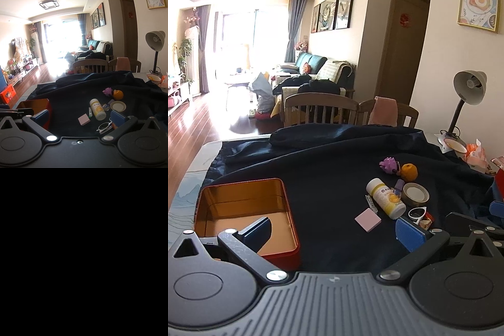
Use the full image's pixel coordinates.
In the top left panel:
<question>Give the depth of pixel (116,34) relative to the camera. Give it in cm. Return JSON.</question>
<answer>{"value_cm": 193.8}</answer>
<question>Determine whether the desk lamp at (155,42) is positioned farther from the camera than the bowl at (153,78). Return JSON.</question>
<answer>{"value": false}</answer>
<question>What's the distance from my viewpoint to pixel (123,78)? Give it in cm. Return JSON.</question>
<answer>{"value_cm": 58.6}</answer>
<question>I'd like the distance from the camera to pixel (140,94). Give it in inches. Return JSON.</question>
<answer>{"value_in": 18.4}</answer>
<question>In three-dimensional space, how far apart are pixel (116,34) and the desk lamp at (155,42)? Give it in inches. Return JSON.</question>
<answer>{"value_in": 68.2}</answer>
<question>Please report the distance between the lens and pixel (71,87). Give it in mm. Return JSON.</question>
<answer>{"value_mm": 569}</answer>
